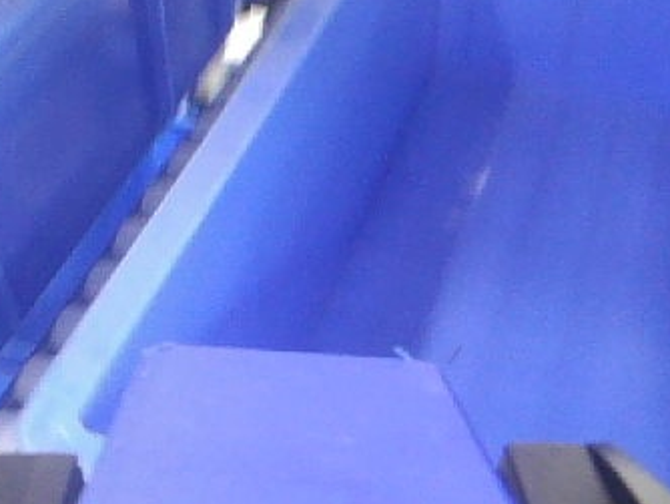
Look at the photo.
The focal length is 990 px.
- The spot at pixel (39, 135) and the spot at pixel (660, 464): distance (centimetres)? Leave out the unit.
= 33.0
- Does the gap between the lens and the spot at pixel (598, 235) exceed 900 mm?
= Nope
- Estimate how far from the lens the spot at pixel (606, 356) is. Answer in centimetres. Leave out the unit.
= 50.6
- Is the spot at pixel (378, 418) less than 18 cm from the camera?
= Yep
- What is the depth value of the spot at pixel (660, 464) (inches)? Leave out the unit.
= 18.2
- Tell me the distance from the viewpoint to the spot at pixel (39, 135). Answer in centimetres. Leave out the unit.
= 47.9
